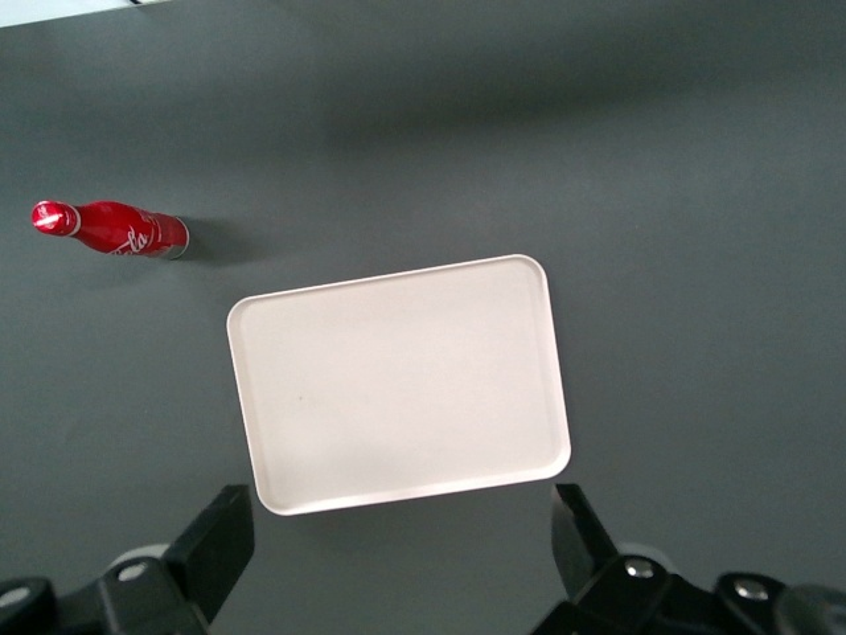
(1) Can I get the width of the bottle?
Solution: Measured across, the bottle comes to 4.8 centimetres.
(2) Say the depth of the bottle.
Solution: From the lens, the bottle is about 47.0 centimetres away.
